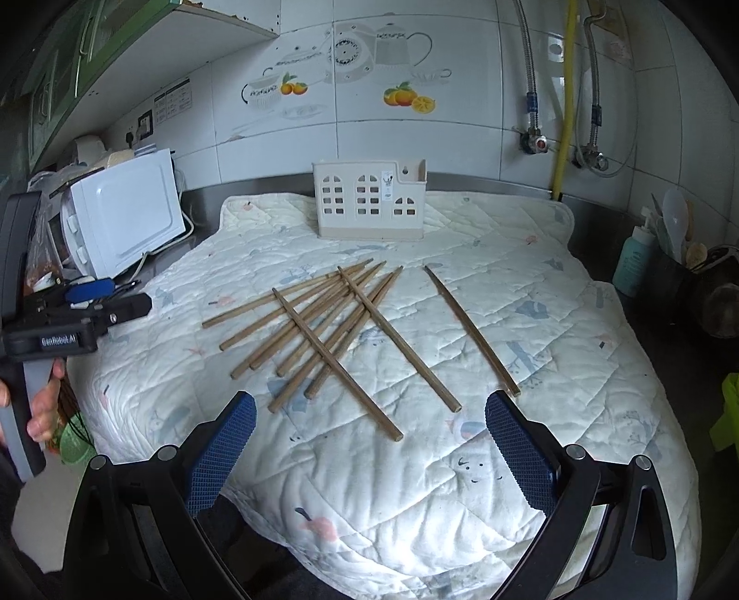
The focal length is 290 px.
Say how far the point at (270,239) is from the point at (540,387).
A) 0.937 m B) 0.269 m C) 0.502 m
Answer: C)
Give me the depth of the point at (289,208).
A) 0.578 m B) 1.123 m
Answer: A)
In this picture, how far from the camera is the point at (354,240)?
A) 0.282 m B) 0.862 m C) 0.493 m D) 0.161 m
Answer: C)
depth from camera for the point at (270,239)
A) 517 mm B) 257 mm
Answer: A)
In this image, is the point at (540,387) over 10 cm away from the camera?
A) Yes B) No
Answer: A)
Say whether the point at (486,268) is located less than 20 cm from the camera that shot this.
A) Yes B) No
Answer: B)
